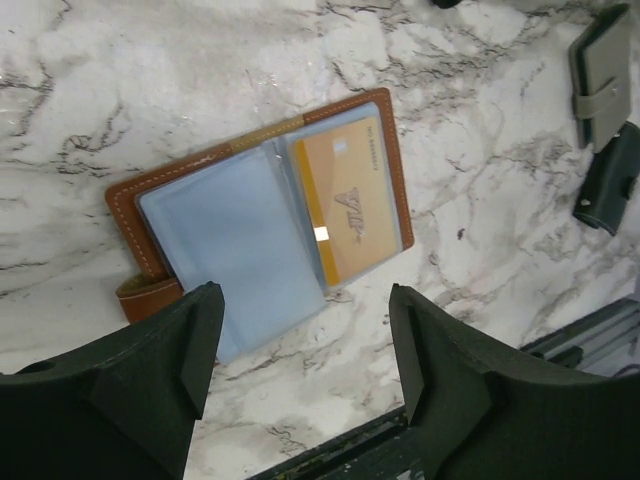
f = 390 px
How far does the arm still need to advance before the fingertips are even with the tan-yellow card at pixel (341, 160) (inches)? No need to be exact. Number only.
3
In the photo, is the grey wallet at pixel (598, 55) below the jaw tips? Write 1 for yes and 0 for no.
0
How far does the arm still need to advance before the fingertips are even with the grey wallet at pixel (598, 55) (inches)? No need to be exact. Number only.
10
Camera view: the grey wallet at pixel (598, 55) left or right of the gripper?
right
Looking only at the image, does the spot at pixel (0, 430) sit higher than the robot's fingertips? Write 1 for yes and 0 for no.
0
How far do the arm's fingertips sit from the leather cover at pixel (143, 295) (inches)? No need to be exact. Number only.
3
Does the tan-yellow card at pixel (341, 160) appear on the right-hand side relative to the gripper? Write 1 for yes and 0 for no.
1
